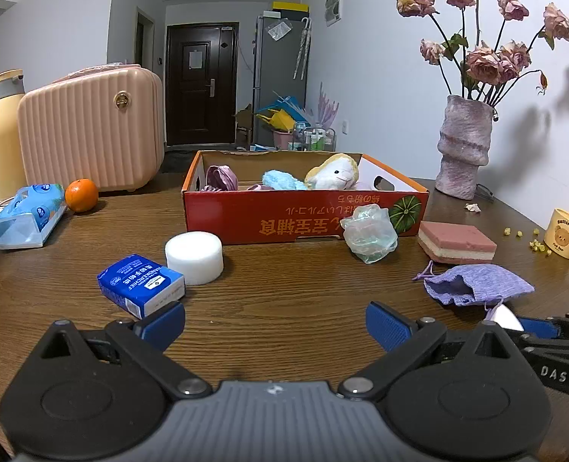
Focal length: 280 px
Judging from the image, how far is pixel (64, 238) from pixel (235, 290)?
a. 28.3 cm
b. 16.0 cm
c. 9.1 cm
a. 28.3 cm
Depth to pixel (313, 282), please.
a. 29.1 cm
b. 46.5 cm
a. 29.1 cm
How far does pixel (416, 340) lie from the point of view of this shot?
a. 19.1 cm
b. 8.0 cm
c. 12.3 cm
b. 8.0 cm
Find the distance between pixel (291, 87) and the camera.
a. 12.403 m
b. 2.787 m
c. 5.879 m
b. 2.787 m
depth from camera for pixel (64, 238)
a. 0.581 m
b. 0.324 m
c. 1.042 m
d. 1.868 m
b. 0.324 m
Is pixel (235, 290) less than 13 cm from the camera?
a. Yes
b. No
b. No
